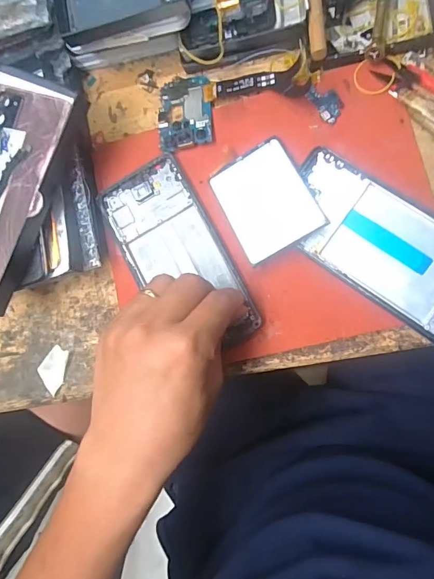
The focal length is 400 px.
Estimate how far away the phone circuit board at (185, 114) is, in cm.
33.2
